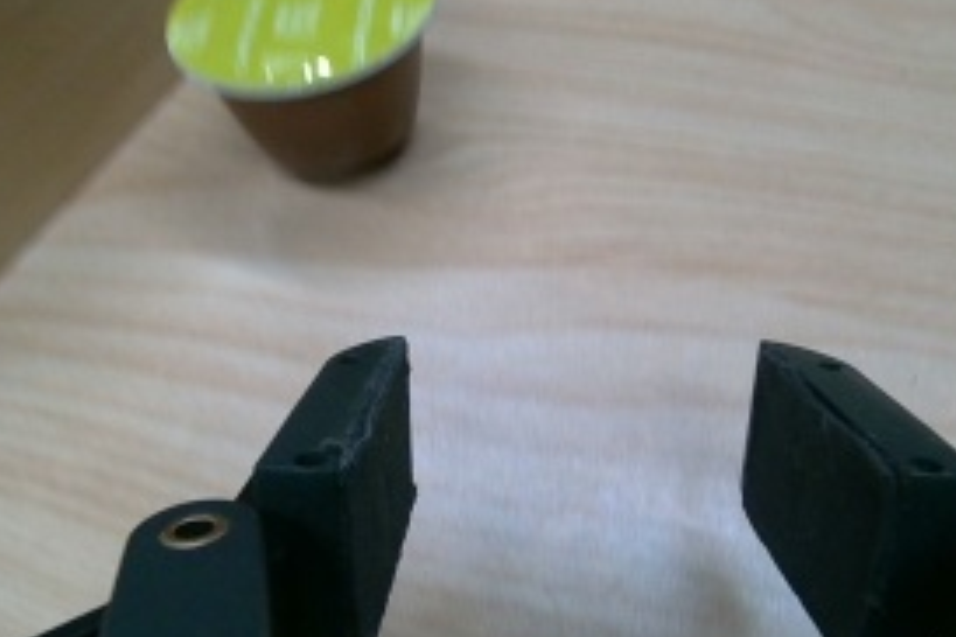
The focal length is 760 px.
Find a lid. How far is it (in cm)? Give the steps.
Location: (288, 22)
Opposite edges: (169, 26), (421, 26)
Span in pixels = 421 − 169 = 252 px
Physical span ≈ 5.0 cm
Distance from the camera = focal length × physical span / span in pixels = 760 × 5.0 / 252 = 15.1 cm
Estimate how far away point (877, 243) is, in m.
0.15
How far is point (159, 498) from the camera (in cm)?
13.2
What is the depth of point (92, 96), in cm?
17.4
